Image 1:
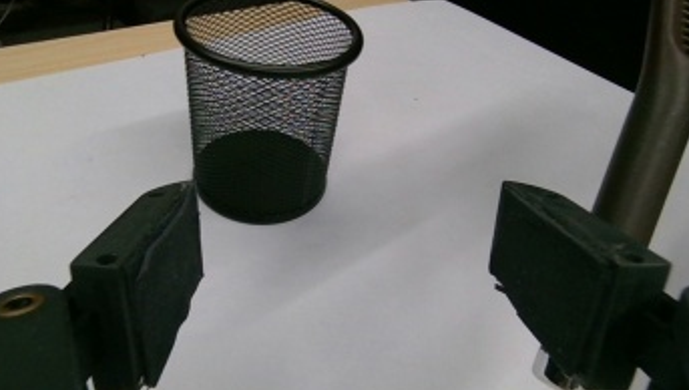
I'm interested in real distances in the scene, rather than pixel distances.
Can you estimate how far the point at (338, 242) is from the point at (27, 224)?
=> roughly 6.6 inches
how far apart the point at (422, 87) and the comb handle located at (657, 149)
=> roughly 10.6 inches
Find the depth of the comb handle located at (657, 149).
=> roughly 5.6 inches
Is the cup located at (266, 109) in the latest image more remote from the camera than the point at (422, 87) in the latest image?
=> nope
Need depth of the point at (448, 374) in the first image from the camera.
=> roughly 7.9 inches
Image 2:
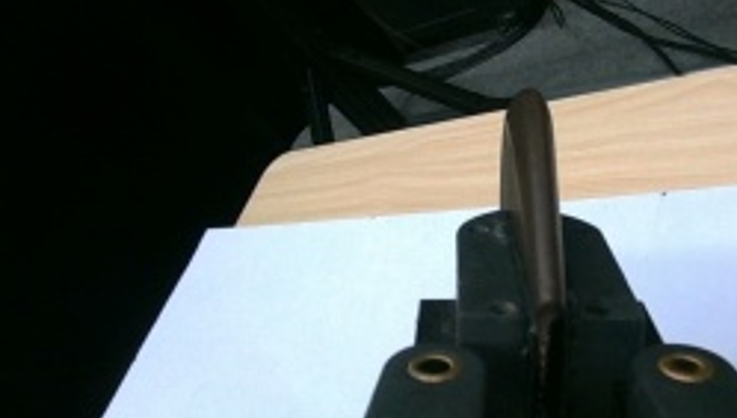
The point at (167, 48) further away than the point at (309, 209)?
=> yep
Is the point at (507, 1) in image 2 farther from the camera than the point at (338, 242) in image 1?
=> yep
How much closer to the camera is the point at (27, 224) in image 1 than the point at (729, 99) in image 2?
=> 4.2 inches
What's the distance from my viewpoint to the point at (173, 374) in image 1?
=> roughly 7.0 inches
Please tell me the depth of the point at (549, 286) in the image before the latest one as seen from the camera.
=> roughly 3.3 inches
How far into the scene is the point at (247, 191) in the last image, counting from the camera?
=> roughly 61.3 inches
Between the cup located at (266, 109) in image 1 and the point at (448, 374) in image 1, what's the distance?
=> roughly 5.8 inches
